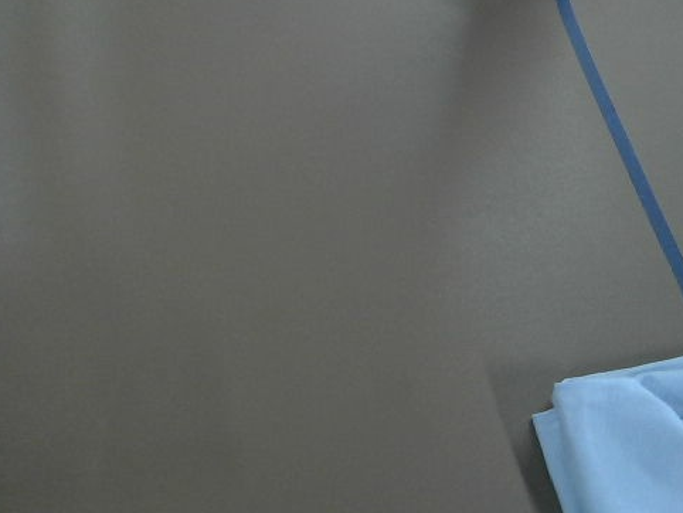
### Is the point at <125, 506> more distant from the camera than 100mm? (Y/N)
Y

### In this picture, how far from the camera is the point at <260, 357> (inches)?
13.7

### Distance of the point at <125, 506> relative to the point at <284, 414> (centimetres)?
8.5

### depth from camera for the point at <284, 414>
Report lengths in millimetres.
335

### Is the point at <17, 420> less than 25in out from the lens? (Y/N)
Y

